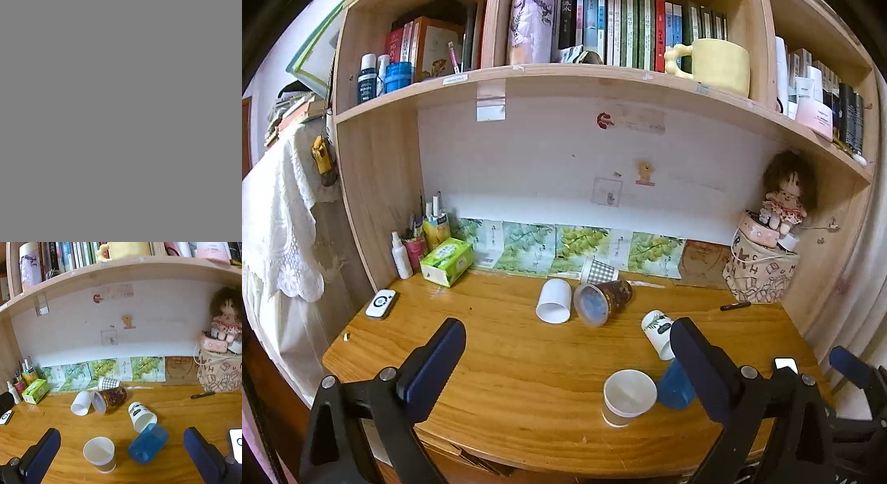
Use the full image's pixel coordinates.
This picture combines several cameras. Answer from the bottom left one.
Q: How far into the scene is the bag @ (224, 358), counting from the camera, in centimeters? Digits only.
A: 43.3
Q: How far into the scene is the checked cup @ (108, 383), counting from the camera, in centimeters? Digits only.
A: 57.8
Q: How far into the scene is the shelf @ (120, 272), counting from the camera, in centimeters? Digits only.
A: 50.6
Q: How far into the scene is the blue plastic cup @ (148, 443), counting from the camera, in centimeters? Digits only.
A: 31.1
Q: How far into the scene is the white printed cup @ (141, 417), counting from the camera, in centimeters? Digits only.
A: 37.6
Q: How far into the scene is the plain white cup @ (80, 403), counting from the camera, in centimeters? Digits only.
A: 48.6
